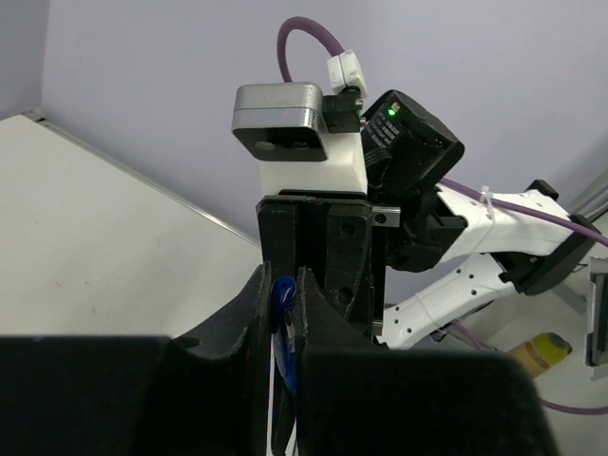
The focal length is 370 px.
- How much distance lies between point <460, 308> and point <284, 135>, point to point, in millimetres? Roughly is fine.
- ~415 mm
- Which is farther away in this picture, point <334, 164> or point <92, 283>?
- point <92, 283>
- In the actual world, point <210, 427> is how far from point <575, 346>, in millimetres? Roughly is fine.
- ~1020 mm
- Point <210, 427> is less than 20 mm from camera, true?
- no
